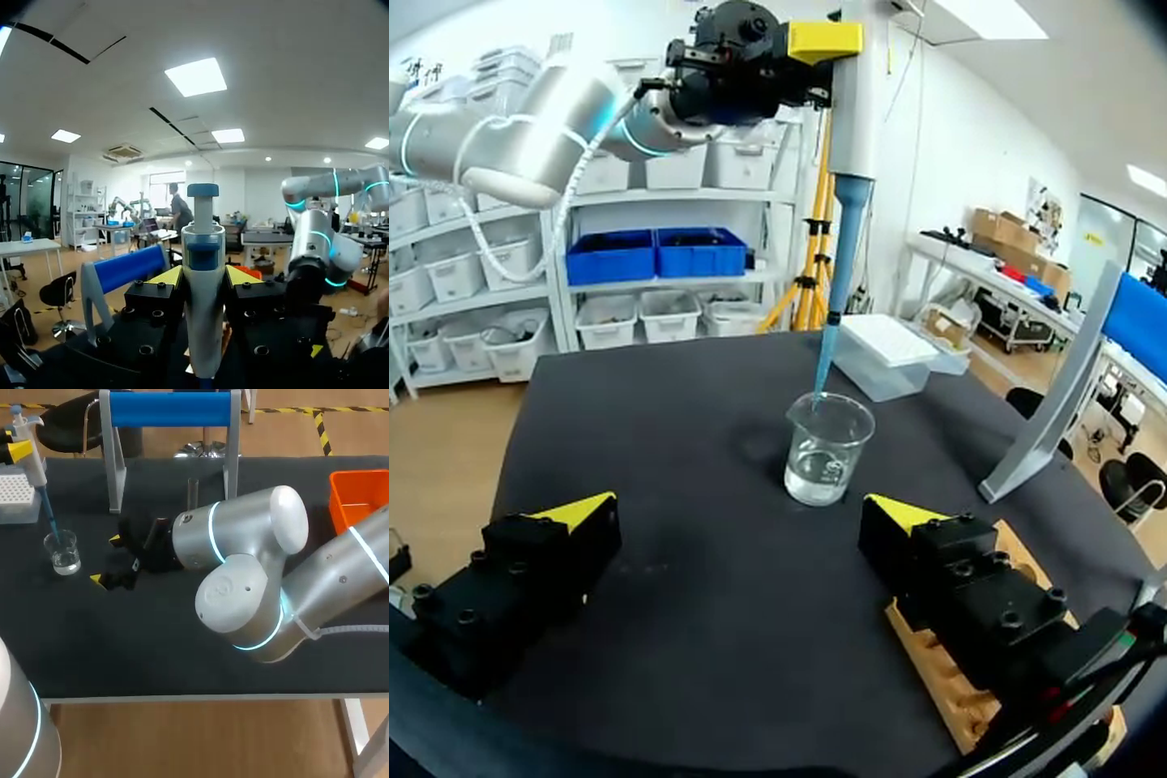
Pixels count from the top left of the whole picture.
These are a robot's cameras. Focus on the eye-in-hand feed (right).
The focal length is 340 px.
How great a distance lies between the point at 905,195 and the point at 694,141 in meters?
2.620

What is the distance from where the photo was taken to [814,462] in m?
0.261

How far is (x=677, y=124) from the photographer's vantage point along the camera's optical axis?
227mm

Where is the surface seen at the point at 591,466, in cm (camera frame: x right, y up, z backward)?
(-17.6, -7.5, -28.5)

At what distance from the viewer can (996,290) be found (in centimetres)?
162.2

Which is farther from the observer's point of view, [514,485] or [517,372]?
[517,372]

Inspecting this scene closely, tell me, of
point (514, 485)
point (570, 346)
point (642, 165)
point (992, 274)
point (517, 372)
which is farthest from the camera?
point (992, 274)

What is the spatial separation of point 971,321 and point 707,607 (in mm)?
2989

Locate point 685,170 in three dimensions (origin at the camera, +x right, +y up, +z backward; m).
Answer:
(-0.372, 0.920, -1.191)

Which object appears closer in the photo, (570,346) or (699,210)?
(570,346)

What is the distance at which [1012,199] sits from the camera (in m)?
2.679

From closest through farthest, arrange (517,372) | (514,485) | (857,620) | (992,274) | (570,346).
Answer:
(857,620) → (514,485) → (517,372) → (570,346) → (992,274)

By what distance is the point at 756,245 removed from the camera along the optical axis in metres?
2.081

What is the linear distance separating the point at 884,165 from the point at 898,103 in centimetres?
58.8

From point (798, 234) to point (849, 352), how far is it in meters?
1.315

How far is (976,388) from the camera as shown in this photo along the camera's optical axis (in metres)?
0.497

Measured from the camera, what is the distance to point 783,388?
436mm

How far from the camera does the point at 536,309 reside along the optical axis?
1.494 m

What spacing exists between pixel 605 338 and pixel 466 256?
0.871 meters

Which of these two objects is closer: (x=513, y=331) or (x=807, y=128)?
(x=807, y=128)

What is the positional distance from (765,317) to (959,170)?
7.698ft

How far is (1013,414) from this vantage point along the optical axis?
0.451 metres

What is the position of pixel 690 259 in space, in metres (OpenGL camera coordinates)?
(-0.391, 0.591, -1.430)
